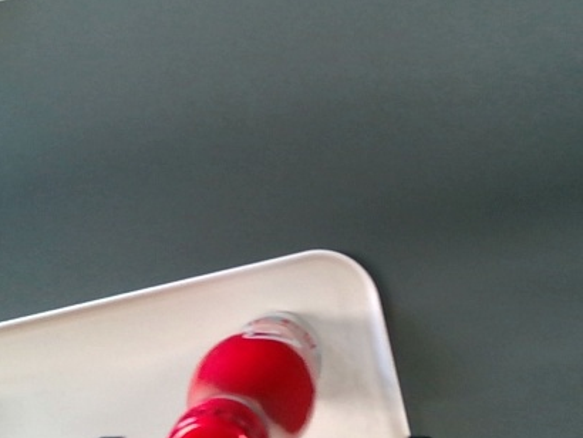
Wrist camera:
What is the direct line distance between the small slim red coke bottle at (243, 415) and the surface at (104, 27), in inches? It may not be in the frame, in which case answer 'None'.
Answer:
11.1 inches
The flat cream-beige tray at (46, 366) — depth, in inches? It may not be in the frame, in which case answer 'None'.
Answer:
12.9 inches
